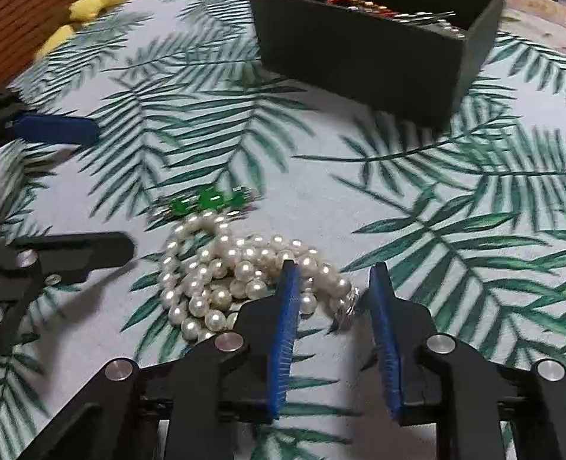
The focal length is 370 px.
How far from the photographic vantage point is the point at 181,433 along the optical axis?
2.32 inches

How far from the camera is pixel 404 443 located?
0.102 m

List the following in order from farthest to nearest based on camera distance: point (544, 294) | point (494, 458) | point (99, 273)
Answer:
1. point (99, 273)
2. point (544, 294)
3. point (494, 458)

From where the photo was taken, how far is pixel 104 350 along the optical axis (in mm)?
135

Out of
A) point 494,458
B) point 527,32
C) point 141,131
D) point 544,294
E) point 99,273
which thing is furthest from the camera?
point 527,32

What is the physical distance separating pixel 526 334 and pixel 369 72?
0.143m

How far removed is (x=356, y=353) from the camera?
0.122 meters

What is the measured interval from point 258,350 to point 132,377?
0.101 ft

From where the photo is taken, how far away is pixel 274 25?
7.27 inches

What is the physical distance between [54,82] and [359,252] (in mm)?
313

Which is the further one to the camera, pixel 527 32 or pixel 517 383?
pixel 527 32

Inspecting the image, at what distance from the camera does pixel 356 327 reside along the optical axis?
0.128m

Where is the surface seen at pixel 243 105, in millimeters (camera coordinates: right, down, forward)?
(-24, -72, 205)

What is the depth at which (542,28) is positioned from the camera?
2.456 feet

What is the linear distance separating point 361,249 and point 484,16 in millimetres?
129

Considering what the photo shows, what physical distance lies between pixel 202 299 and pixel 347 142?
10.3 cm

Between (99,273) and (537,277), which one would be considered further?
(99,273)

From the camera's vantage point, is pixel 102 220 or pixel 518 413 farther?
pixel 102 220

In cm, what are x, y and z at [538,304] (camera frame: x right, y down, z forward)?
(9.9, 3.3, 11.6)

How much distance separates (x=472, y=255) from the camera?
5.26 inches

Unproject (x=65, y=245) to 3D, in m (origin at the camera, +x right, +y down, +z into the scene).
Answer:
(-0.086, 0.009, 0.125)

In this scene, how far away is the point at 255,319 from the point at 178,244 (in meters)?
0.074

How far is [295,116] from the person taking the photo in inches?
7.62
